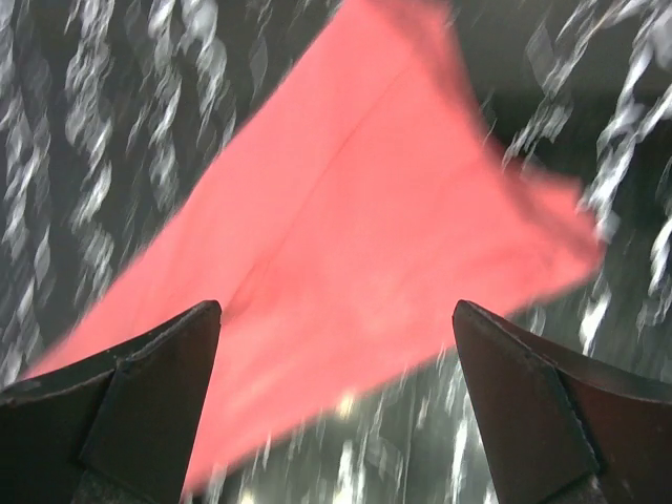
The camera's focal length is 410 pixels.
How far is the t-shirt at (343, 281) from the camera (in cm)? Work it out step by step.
True span ≈ 26.0 cm
Opposite edges: (209, 167), (431, 356)
Span in pixels = √((431 - 209)² + (356 - 167)²) = 292 px
Distance = focal length × true span / span in pixels = 410 × 26.0 / 292 = 36.5 cm
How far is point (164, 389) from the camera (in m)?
0.103
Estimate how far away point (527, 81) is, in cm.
29.2
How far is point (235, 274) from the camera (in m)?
0.384
